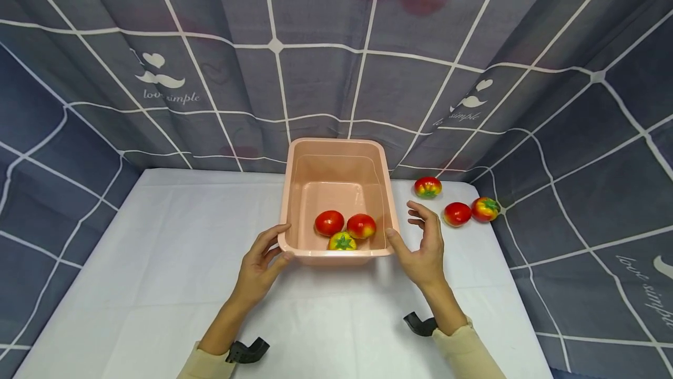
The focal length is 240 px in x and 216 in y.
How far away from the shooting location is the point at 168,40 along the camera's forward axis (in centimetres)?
39.7

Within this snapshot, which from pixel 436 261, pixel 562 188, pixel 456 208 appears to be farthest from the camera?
pixel 456 208

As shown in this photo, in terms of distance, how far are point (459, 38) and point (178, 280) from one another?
759 millimetres

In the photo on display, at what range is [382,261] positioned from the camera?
0.603 metres

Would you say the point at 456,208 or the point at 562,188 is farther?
the point at 456,208

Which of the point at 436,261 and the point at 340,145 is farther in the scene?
the point at 340,145

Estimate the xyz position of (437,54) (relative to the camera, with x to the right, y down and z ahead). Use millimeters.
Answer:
(167, -253, 413)

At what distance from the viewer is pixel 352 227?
56.8cm

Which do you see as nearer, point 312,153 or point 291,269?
point 291,269

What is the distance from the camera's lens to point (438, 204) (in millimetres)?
719

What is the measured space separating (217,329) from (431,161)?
632mm

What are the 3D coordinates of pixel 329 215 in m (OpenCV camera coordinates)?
(-0.023, 0.070, 0.594)

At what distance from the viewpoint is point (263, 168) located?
0.712 metres

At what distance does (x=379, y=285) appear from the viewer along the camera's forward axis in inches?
22.22

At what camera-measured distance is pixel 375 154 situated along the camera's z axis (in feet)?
1.981

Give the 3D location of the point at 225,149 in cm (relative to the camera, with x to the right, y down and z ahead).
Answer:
(-29.7, -11.6, 63.4)

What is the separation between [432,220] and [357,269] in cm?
25.7

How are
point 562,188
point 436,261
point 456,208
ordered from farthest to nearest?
point 456,208, point 562,188, point 436,261

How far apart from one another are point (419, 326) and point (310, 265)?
260mm

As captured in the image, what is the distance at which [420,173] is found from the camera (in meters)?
0.734

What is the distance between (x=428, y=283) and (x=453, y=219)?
0.312 m

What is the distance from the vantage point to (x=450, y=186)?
77.0cm

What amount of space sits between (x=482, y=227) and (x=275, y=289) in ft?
1.886
